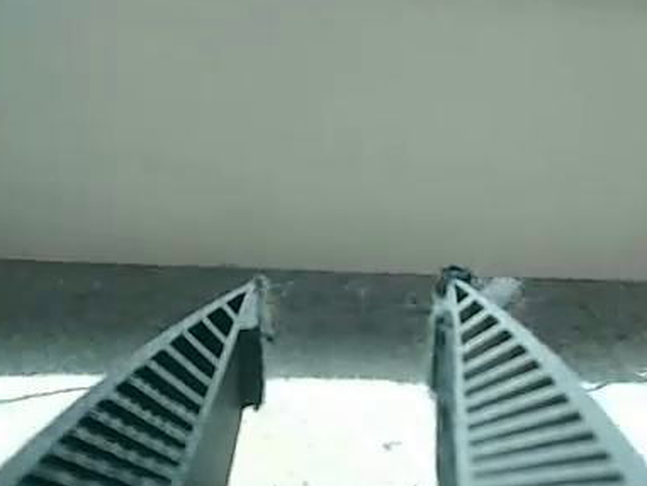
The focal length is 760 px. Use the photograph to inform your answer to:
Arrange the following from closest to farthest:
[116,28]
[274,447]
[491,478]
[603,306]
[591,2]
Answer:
[491,478]
[274,447]
[116,28]
[591,2]
[603,306]

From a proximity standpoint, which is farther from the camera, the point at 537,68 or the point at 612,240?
the point at 612,240

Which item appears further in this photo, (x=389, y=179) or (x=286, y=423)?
(x=389, y=179)

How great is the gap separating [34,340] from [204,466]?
0.374 meters

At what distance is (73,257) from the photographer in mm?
523

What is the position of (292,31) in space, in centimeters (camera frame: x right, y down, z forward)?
(-1.9, -13.2, 46.9)

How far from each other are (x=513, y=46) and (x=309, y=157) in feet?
0.498

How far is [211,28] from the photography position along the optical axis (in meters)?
0.460

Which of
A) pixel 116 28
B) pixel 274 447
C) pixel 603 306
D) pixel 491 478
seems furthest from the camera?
pixel 603 306

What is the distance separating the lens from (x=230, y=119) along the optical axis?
1.615ft

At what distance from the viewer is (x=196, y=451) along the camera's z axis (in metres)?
0.096

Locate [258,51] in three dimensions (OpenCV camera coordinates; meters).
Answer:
(-0.041, -0.120, 0.472)

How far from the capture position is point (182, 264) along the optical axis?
53.7 cm

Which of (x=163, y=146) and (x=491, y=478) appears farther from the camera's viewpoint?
(x=163, y=146)

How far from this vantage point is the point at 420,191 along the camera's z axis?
21.14 inches

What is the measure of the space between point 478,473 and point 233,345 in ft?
0.141

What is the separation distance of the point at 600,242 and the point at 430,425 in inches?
9.35

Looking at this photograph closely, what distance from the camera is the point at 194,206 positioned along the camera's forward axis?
1.703ft

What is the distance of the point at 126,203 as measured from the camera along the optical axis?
20.11 inches

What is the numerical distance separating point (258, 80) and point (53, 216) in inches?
6.52

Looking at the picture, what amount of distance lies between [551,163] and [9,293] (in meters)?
0.373

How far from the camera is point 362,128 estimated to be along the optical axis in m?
0.508

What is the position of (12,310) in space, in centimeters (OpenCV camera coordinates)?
(-18.8, 4.0, 46.6)
